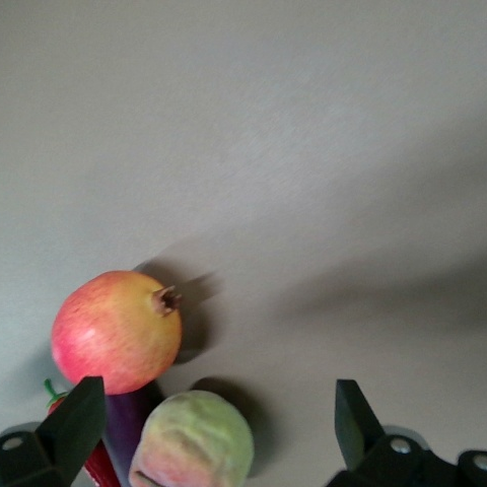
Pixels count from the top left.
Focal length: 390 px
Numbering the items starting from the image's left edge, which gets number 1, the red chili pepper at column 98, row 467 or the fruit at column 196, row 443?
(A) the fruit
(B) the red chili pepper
B

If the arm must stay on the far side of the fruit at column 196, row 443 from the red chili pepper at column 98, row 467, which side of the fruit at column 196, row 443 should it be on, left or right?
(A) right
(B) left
A

